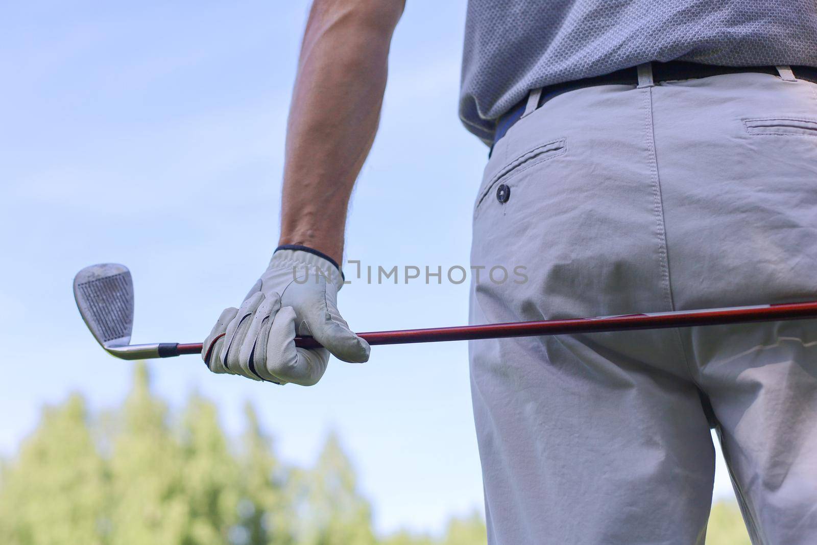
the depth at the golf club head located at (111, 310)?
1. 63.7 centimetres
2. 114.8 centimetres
2.
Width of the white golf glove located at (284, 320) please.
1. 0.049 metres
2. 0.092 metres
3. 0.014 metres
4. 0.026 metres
2.
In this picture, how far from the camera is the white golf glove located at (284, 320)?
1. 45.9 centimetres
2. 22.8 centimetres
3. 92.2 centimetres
3.
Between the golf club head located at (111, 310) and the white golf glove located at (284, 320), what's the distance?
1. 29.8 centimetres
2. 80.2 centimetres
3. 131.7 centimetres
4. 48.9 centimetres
1.
